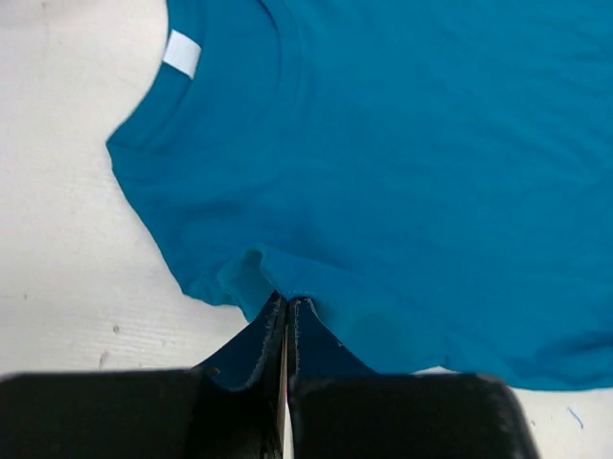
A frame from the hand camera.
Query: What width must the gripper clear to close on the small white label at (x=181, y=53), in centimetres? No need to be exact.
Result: Approximately 2 cm
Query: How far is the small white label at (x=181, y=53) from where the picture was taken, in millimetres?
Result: Approximately 271 mm
